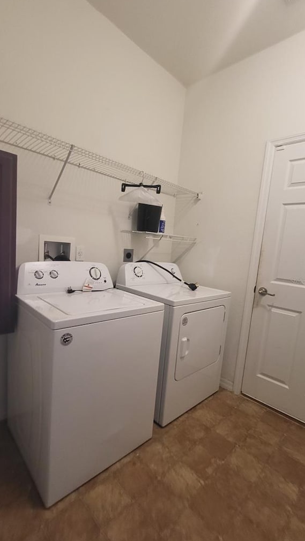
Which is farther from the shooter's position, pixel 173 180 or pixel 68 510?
pixel 173 180

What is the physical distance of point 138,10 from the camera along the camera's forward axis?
1713 millimetres

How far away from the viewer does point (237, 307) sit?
206 centimetres

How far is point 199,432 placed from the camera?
1.58m

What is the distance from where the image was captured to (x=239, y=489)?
3.98 feet

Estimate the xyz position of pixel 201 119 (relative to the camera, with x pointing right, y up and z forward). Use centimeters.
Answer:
(45, 139, 233)

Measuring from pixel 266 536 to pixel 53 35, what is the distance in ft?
9.33

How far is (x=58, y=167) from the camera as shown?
64.5 inches

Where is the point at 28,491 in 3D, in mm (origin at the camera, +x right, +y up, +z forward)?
(-587, -1045, 1106)

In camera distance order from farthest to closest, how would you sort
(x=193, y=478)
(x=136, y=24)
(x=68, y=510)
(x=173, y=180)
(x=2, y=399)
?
(x=173, y=180) > (x=136, y=24) > (x=2, y=399) > (x=193, y=478) > (x=68, y=510)

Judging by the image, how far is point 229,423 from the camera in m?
1.70

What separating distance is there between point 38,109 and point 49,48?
1.24 feet

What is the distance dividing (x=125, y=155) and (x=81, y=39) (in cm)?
73

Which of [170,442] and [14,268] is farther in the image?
[170,442]

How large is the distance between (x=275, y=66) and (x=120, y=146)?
1.27 metres

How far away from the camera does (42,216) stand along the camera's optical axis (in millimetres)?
1597

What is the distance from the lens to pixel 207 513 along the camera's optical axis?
1086mm

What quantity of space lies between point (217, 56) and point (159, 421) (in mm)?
2810

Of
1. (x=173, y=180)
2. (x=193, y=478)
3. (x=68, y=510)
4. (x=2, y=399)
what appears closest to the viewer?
(x=68, y=510)

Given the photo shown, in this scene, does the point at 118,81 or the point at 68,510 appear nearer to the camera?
the point at 68,510

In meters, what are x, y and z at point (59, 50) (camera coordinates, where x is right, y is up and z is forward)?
(-0.58, 1.36, 1.57)

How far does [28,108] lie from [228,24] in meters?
1.48

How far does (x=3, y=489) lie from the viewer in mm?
1106
